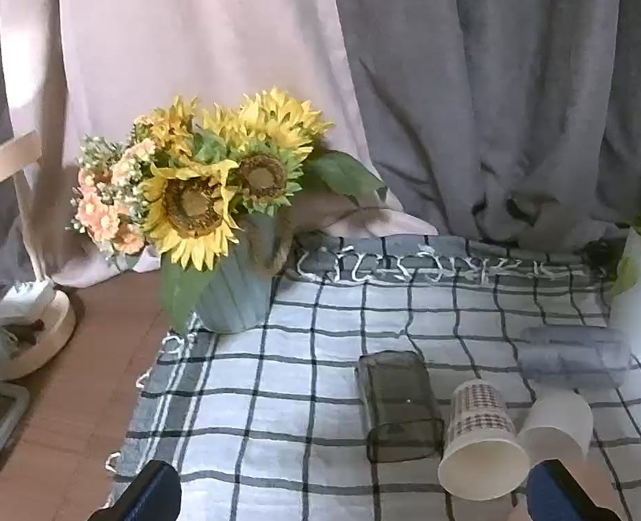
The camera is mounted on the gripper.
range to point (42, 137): 52.6 cm
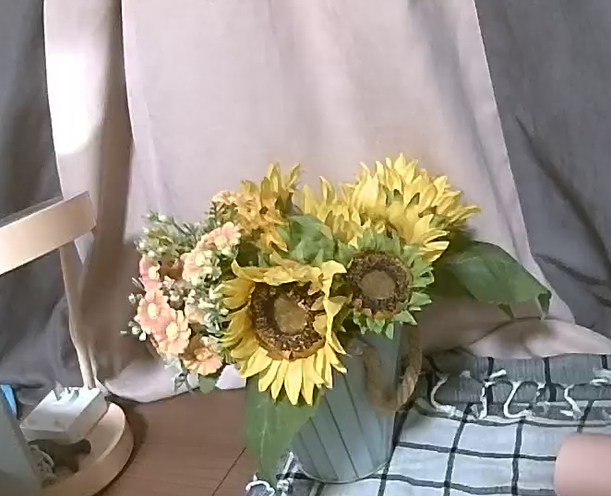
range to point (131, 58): 57.5 cm
